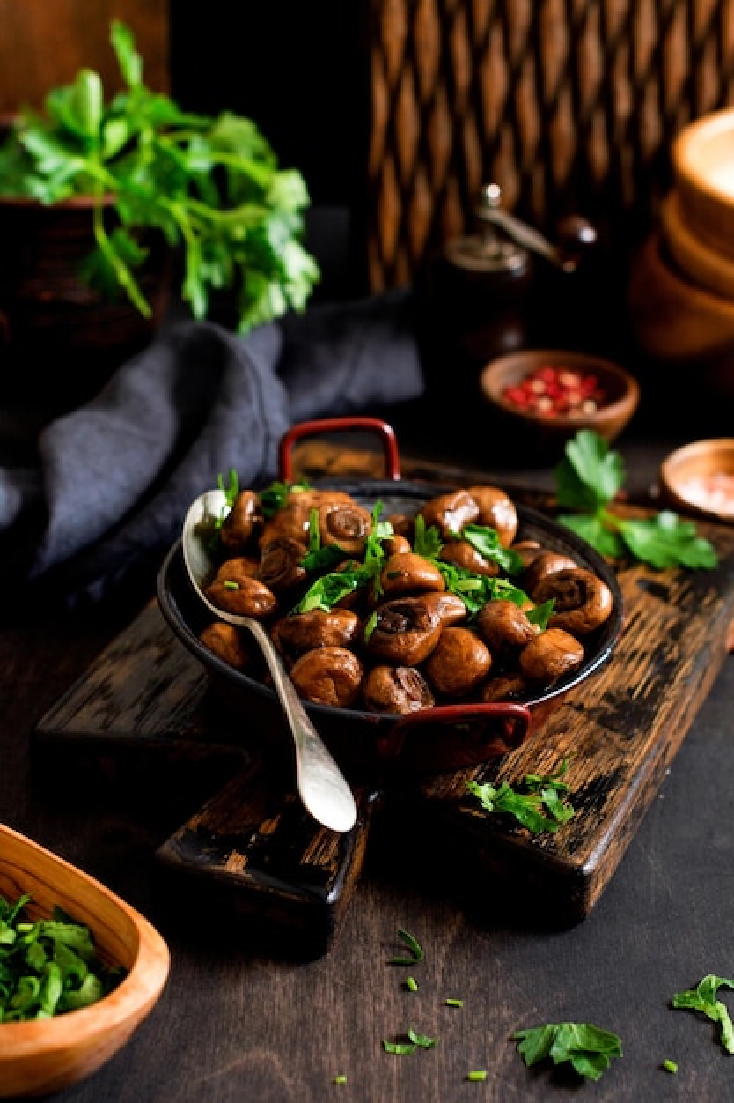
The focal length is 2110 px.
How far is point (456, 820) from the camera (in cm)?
104.9
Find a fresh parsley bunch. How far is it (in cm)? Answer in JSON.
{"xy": [611, 529], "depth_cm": 128.5}
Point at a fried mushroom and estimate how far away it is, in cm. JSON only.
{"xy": [315, 631], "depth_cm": 103.3}
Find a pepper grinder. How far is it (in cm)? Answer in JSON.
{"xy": [493, 286], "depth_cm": 145.6}
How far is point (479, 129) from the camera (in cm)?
155.7
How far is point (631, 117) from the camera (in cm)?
154.7
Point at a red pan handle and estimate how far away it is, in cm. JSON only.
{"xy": [455, 735], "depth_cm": 102.1}
